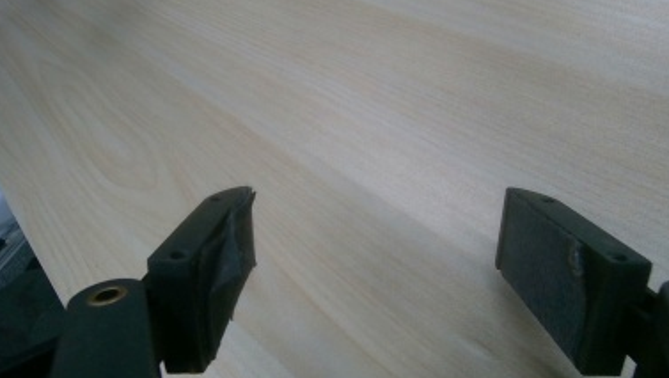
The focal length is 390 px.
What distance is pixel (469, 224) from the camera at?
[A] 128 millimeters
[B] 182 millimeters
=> [A]
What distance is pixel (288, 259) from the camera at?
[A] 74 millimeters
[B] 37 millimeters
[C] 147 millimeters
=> [C]
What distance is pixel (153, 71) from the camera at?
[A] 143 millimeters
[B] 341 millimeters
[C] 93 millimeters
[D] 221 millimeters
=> [D]
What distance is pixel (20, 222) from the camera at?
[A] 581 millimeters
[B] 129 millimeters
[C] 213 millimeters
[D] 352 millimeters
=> [C]
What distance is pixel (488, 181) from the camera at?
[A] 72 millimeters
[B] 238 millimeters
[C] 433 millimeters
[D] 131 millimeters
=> [D]
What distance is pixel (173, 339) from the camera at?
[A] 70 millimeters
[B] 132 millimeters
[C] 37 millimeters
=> [A]
